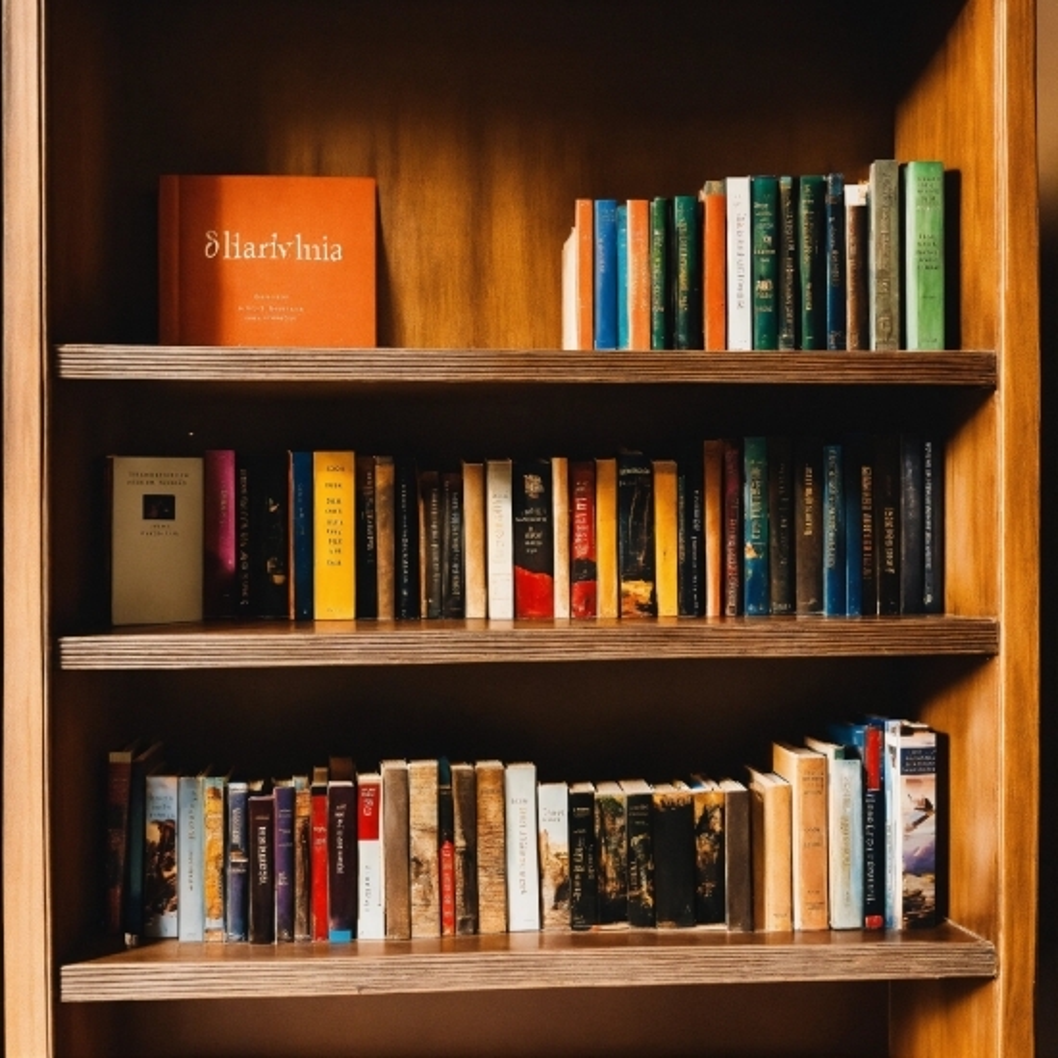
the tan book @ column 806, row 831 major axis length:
0.23 m
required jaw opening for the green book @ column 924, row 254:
0.05 m
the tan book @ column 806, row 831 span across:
0.04 m
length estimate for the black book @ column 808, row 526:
0.22 m
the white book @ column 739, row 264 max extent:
0.21 m
